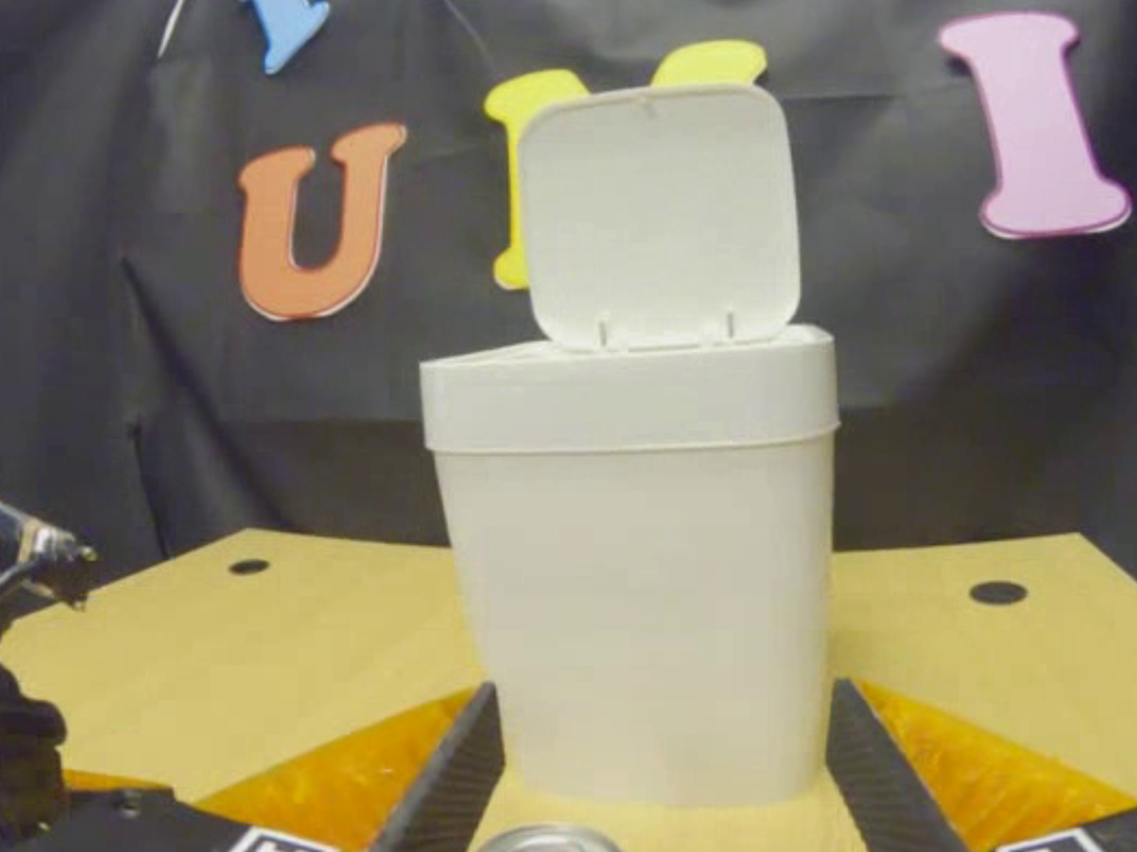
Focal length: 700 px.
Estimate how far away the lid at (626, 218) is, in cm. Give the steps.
Real span ~ 18.4 cm
Opposite edges: (522, 225), (793, 208)
Apparent span = sqrt((793 - 522)**2 + (225 - 208)**2) = 272 px
Depth = focal length * real span / apparent span = 700 * 18.4 / 272 = 47.4 cm
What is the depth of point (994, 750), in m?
0.108
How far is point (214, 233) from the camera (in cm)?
87.5
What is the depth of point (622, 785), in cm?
33.5
